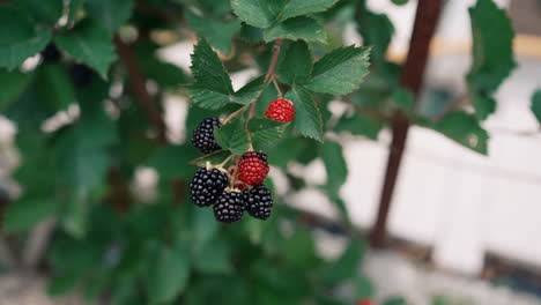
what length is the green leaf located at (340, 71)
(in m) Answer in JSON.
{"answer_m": 0.039}
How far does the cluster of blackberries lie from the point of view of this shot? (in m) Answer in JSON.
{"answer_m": 0.381}
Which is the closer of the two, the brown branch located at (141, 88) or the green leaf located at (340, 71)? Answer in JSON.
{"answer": "green leaf"}
